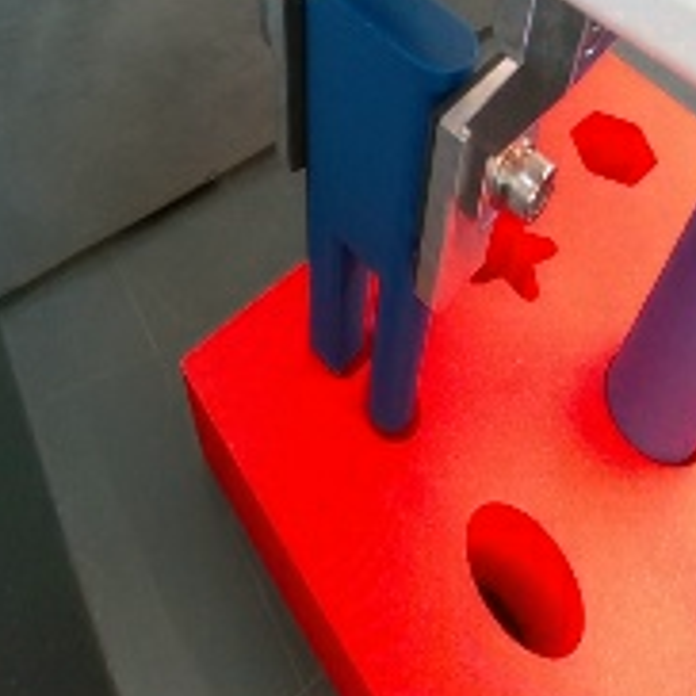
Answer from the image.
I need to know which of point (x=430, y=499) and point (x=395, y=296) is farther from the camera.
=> Point (x=430, y=499), it's more distant.
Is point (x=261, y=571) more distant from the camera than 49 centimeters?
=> no
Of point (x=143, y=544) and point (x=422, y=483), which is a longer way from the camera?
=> Point (x=143, y=544) is deeper.
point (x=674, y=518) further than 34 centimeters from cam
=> no
